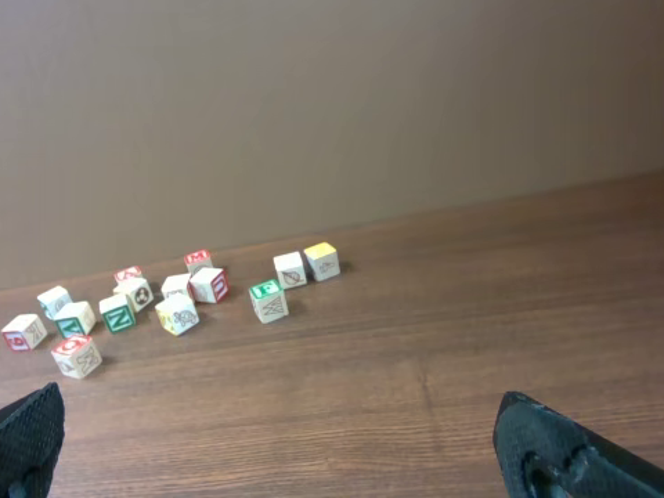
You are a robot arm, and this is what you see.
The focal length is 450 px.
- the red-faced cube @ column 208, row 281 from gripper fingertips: 419 millimetres
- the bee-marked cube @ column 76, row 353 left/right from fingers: left 198 millimetres
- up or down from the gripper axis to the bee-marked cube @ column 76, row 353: down
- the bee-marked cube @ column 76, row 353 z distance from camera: 432 millimetres
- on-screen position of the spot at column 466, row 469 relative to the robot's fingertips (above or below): below
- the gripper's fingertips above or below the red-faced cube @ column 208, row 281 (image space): below
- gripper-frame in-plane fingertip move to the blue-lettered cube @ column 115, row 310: left 187 millimetres / down 202 millimetres
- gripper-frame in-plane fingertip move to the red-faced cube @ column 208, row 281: left 83 millimetres / down 174 millimetres
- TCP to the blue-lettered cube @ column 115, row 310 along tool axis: 356 millimetres
